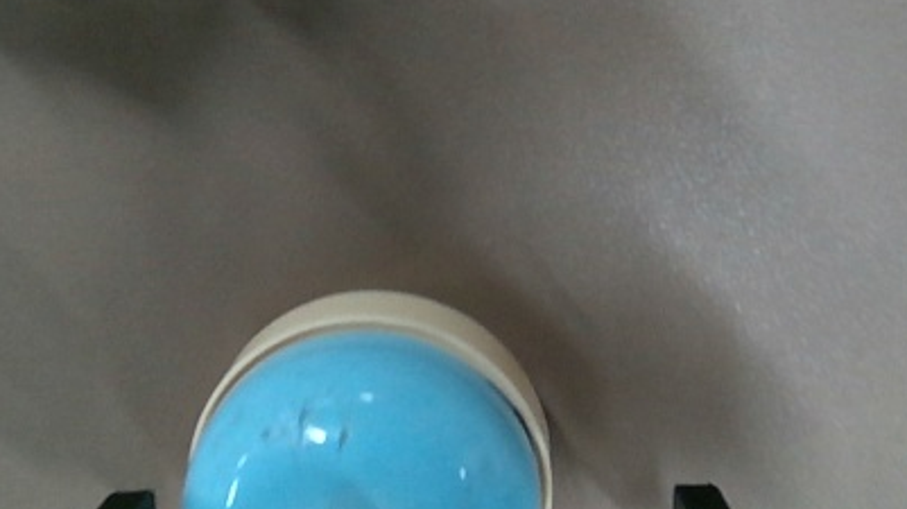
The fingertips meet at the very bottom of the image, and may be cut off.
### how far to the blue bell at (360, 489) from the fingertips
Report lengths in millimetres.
42

